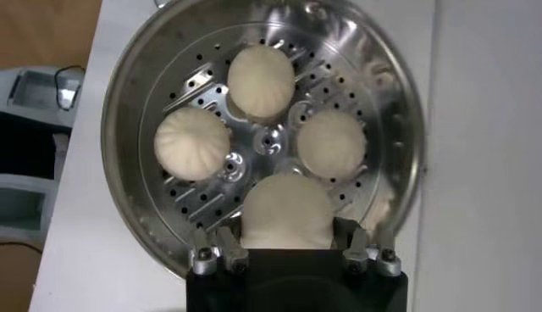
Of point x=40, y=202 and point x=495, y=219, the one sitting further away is point x=40, y=202.
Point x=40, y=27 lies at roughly 120.8 centimeters from the camera.
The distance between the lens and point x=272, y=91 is 28.7 centimeters.
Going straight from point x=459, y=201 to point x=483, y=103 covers 19.4 centimeters.
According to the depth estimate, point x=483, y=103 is 52.0 centimeters from the camera.
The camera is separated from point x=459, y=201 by 49.3 centimeters.
